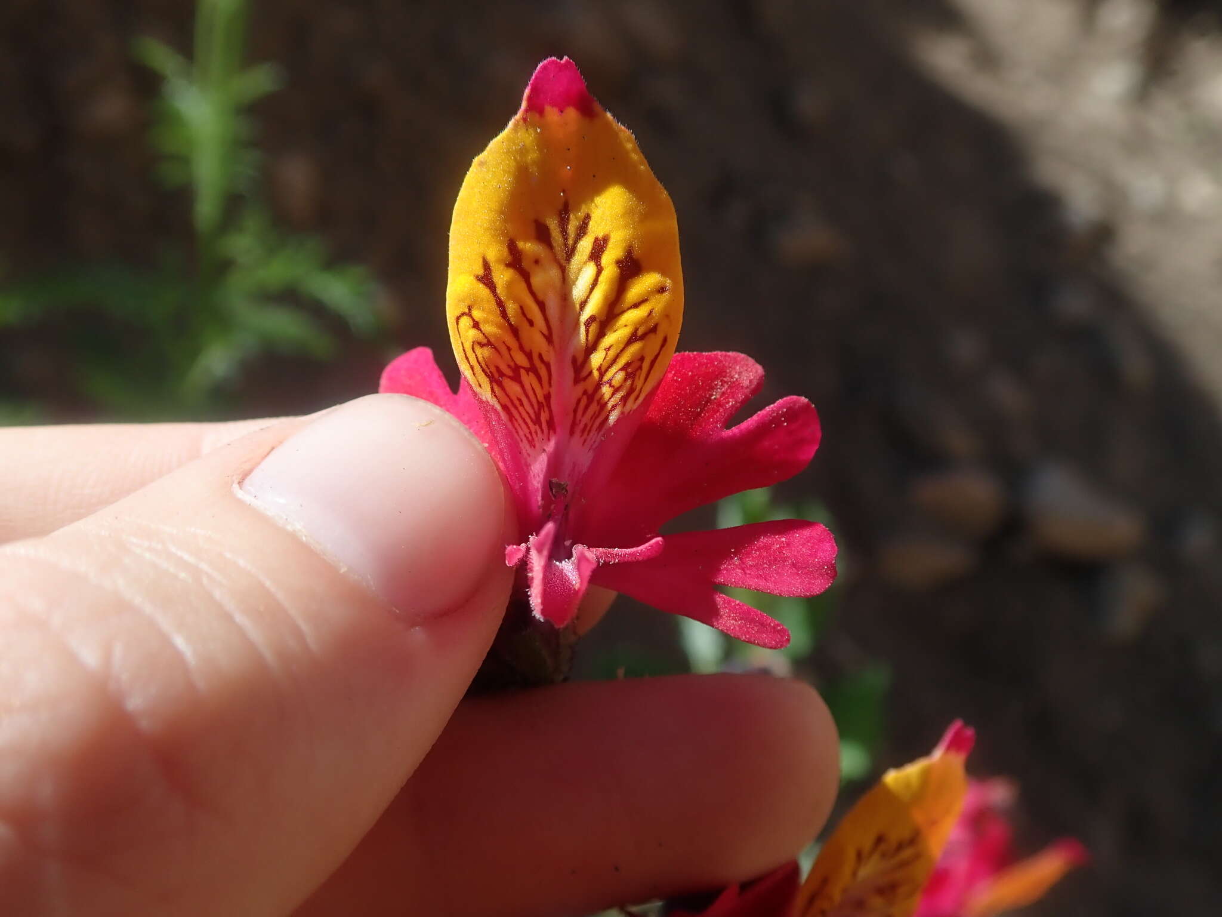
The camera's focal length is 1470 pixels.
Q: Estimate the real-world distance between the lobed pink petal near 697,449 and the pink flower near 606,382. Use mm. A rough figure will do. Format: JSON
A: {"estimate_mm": 9}
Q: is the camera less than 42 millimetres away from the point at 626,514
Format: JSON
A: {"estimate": false}
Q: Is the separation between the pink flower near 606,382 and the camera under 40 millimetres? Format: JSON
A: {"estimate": false}
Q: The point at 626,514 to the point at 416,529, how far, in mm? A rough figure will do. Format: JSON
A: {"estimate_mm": 15}
